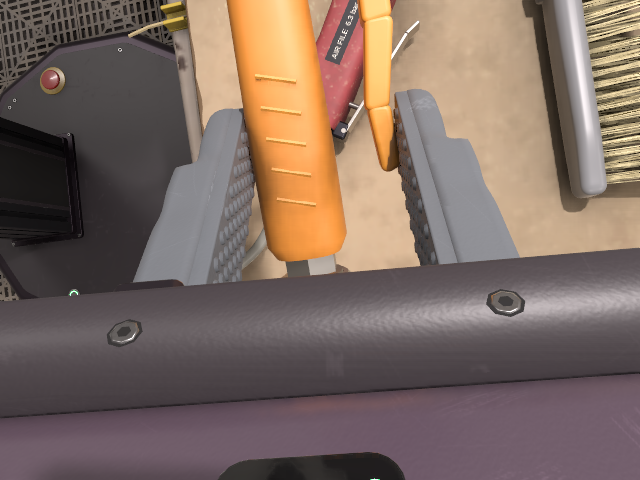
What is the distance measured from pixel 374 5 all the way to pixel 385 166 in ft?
0.134

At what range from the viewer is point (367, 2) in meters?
0.140

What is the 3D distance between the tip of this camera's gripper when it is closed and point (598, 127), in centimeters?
26.2

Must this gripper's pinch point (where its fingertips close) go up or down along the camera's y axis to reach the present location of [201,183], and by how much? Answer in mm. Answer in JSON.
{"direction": "down", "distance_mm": 19}

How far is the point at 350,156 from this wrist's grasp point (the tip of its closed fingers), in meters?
0.251

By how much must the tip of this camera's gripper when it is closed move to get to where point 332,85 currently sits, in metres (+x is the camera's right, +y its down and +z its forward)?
(0.008, -0.073, 0.214)

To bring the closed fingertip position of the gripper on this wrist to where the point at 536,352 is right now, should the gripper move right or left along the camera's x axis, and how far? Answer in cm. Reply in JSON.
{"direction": "right", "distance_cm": 2.5}

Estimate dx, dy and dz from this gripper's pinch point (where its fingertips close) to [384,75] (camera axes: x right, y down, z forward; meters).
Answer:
(0.016, -0.011, -0.017)

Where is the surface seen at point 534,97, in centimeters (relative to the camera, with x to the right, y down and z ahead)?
(15.1, -10.0, 39.1)

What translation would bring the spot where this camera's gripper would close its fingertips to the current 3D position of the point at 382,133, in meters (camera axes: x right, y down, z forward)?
(0.016, 0.003, -0.013)

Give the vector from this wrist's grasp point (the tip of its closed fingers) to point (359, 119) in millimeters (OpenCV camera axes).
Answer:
(28, -57, 248)

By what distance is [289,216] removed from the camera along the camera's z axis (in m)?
0.149

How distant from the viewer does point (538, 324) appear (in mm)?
68

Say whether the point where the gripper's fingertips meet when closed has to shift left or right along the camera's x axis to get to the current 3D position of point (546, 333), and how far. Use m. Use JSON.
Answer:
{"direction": "right", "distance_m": 0.027}

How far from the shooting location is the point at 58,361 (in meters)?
0.072

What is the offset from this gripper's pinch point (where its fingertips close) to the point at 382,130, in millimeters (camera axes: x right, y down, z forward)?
(16, 3, -13)

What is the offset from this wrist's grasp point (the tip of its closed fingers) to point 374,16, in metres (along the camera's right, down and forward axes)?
(0.013, -0.025, -0.020)

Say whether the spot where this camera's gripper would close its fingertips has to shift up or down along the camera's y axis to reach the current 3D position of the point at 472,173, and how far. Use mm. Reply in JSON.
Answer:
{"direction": "down", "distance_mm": 18}
